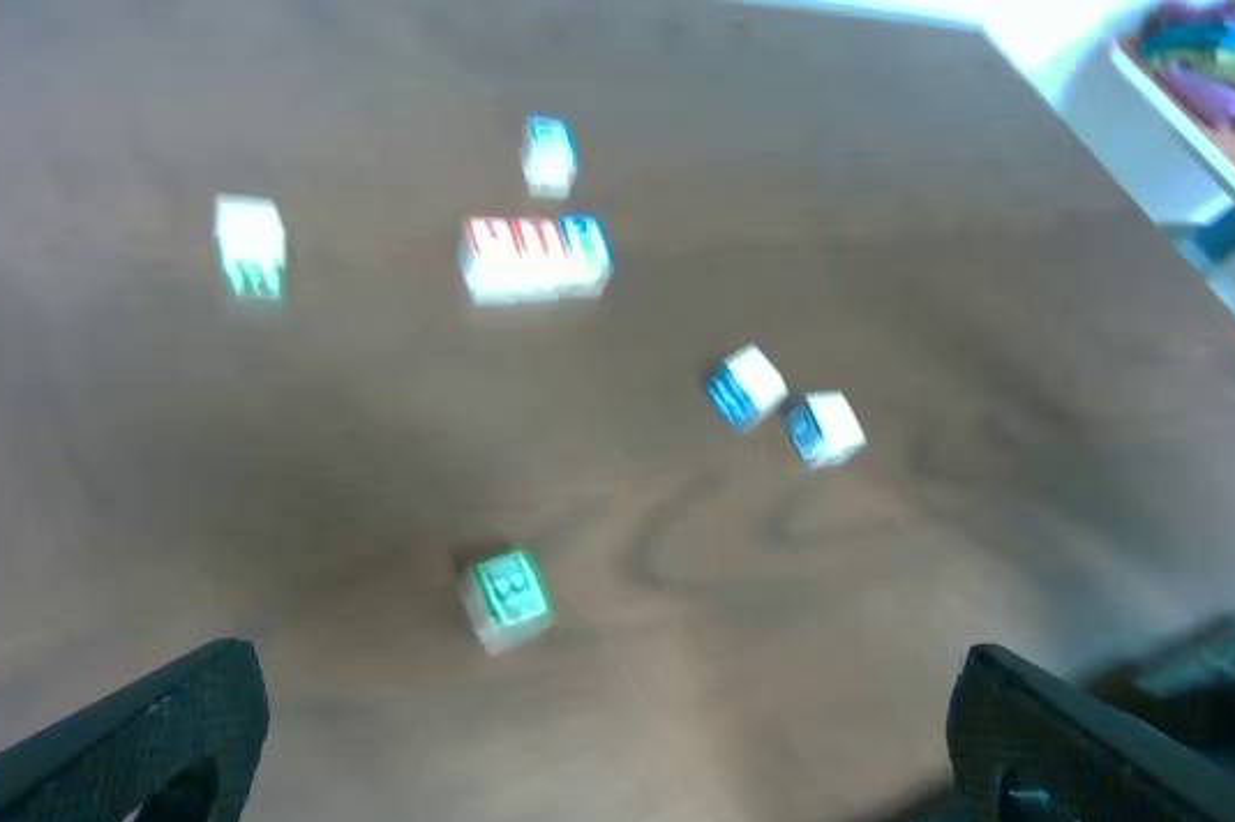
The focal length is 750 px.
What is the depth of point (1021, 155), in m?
0.81
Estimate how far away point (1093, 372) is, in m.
0.65
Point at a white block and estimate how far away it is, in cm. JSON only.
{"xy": [552, 165], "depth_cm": 52.7}
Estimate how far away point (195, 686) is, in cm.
8.2
